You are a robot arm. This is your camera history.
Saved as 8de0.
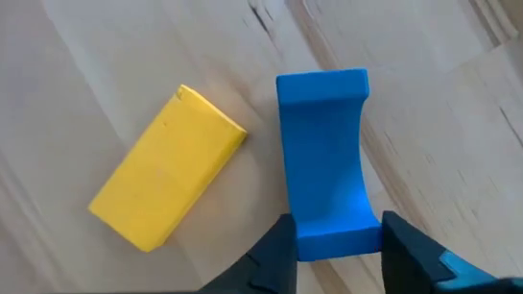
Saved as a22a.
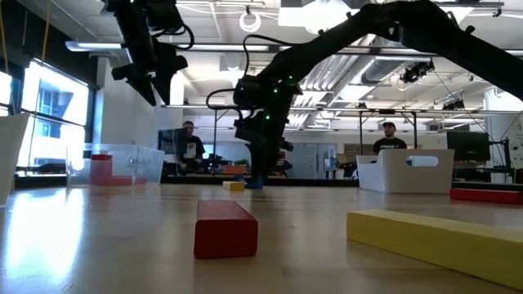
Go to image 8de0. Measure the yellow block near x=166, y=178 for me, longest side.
60 mm.

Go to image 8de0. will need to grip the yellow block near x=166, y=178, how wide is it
31 mm.

